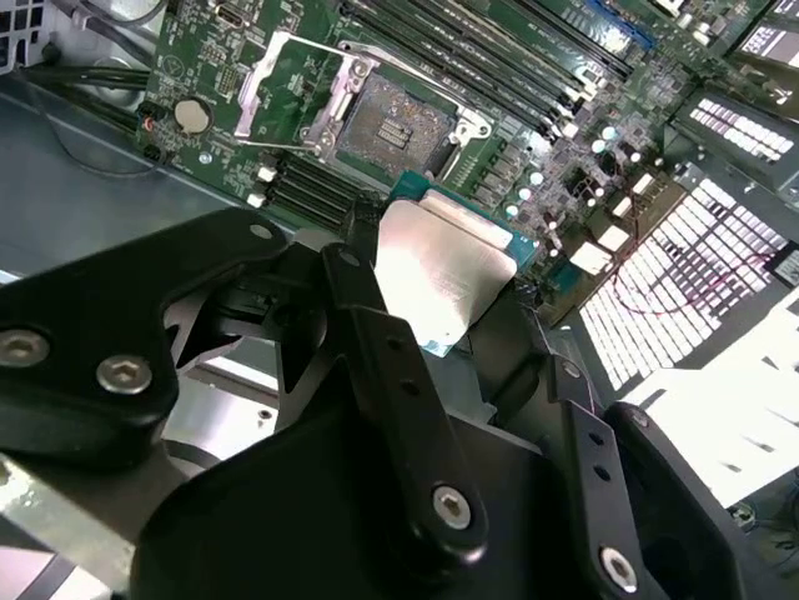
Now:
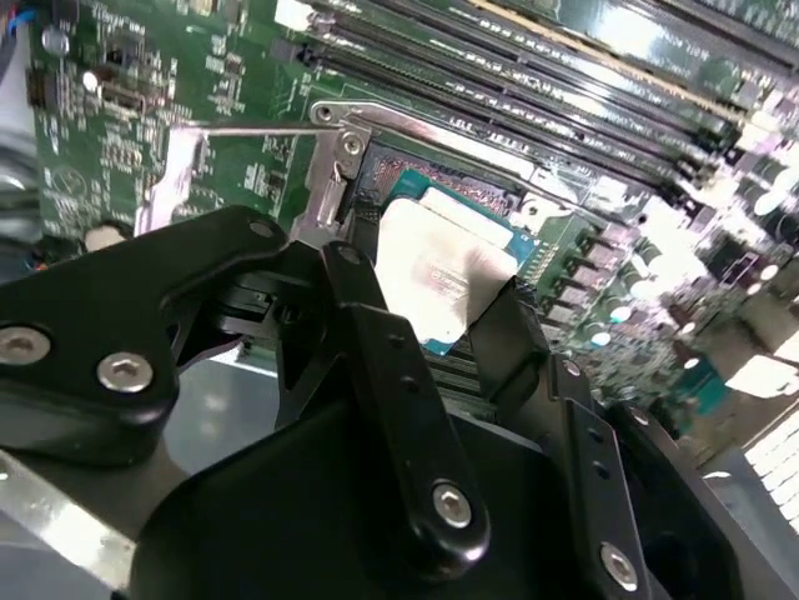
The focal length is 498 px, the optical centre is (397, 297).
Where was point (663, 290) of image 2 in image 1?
[539, 199]
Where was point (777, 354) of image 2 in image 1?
[599, 242]
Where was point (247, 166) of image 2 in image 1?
[292, 75]
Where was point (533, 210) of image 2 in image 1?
[463, 130]
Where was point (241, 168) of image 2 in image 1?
[288, 75]
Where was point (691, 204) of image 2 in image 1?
[553, 136]
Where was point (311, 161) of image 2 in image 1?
[335, 75]
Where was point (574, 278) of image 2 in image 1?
[485, 181]
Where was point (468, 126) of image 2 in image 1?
[431, 71]
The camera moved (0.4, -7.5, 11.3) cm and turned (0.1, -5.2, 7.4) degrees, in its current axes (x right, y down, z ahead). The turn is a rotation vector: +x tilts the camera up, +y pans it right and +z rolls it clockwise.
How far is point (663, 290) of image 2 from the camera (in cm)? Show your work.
Same point in image 1: (539, 199)
Lens distortion: small
Without the rotation = (539, 199) rotated by (-0.1, 5.2, -7.4) degrees = (575, 176)
Disparity in y = 176 - 290 = -114 px
Pixels from centre = 176 - 297 = -121 px
Depth = (focal length × move down - pixels from centre × move ahead) / disparity = (498 × (-7.5) - (-121) × 11.3) / (-114) = (-3735 - (-1367.3)) / (-114) = -2367.7 / (-114) = 20.8 cm
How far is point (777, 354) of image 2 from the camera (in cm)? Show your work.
Same point in image 1: (599, 242)
Lens distortion: small
Without the rotation = (599, 242) rotated by (-0.1, 5.2, -7.4) degrees = (644, 211)
Disparity in y = 211 - 354 = -143 px
Pixels from centre = 211 - 297 = -86 px
Depth = (focal length × move down - pixels from centre × move ahead) / disparity = (498 × (-7.5) - (-86) × 11.3) / (-143) = (-3735 - (-971.8)) / (-143) = -2763.2 / (-143) = 19.3 cm
